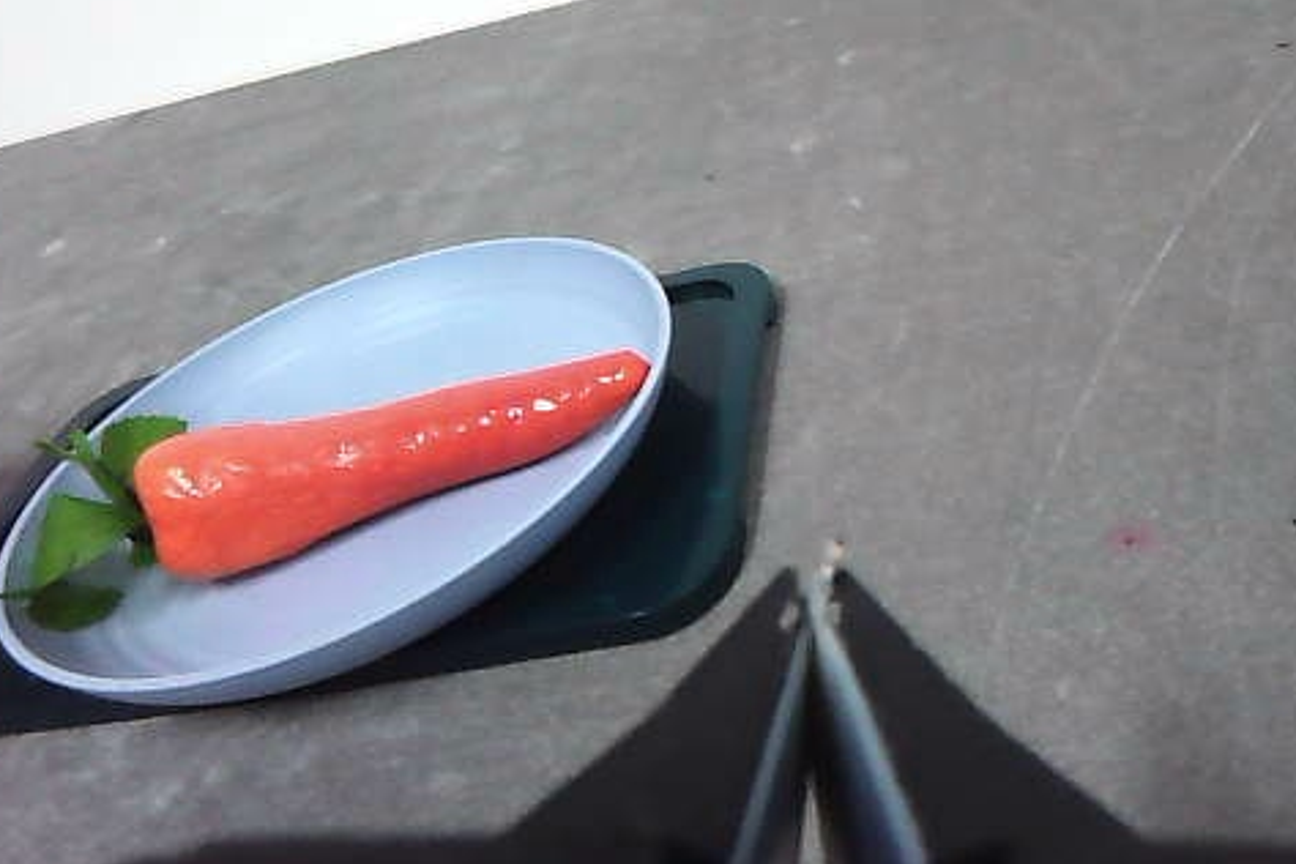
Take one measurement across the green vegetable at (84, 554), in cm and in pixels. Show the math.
Real span ≈ 6.3 cm
Endpoints: (67, 629), (115, 422)
Apparent span = sqrt((115 - 67)^2 + (629 - 422)^2) = 212 px
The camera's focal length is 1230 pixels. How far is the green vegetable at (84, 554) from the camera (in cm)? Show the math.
Distance from the camera = focal length * real span / apparent span = 1230 * 6.3 / 212 = 36.6 cm
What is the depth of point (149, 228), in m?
0.63
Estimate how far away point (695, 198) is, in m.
0.49
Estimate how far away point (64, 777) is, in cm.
31.5
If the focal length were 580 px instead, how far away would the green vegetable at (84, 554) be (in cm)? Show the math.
Distance from the camera = focal length * real span / apparent span = 580 * 6.3 / 212 = 17.2 cm
